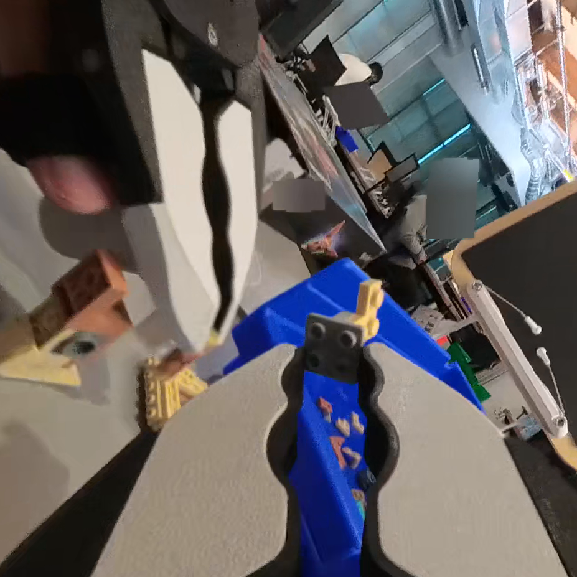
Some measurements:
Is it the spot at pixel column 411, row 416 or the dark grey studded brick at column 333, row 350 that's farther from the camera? The dark grey studded brick at column 333, row 350 is deeper.
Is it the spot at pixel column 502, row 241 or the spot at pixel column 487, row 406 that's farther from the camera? The spot at pixel column 487, row 406 is deeper.
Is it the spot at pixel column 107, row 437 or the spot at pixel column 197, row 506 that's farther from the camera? The spot at pixel column 107, row 437 is deeper.
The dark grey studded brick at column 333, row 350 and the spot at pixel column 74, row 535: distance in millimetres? They're about 75 millimetres apart.
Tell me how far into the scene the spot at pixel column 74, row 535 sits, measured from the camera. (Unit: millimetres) The spot at pixel column 74, row 535 sits about 71 millimetres away.
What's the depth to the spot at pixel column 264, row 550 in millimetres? About 67 millimetres.
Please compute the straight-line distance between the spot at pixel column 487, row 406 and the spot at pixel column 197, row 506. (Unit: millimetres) It's about 4103 millimetres.
